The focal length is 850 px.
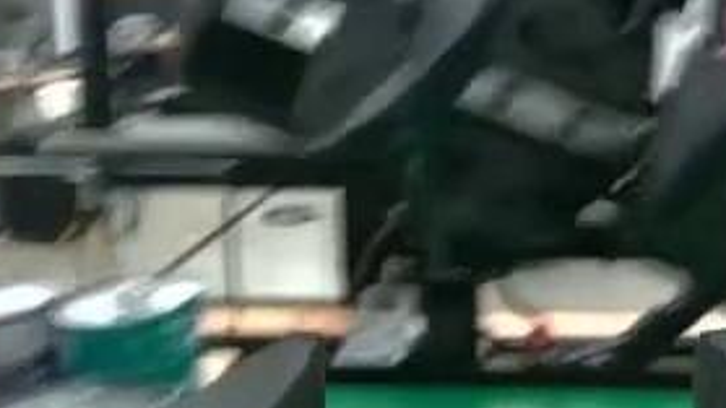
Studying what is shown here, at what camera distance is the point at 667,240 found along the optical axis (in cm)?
18.9

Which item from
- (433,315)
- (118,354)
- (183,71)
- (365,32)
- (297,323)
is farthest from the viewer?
(297,323)

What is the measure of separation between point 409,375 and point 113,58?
2.038ft

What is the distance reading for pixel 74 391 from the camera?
0.475 meters

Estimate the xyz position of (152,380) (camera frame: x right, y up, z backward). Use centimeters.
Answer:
(-12.1, -10.3, -50.1)

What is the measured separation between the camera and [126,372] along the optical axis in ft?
1.628

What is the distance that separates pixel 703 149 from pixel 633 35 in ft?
0.267

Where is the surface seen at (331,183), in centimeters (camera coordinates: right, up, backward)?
(-3.4, 2.4, -98.1)

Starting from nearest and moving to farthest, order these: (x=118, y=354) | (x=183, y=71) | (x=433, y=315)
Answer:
(x=183, y=71)
(x=118, y=354)
(x=433, y=315)

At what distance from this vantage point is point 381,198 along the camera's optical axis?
3.199 feet

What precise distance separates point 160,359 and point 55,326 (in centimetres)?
6.5

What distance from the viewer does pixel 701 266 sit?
20.0 centimetres

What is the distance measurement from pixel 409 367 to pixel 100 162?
54.2cm

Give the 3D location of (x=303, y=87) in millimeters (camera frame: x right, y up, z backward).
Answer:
(-16, 31, -230)

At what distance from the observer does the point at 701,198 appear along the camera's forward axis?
7.12 inches

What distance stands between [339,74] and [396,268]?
1.511ft

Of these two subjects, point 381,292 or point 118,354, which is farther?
point 381,292

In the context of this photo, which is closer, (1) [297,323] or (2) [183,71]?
(2) [183,71]

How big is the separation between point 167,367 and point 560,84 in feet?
1.140

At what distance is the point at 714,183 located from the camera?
0.589 ft

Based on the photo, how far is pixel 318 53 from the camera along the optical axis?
0.224 m

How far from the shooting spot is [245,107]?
0.772ft

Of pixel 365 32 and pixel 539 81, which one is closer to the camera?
pixel 365 32
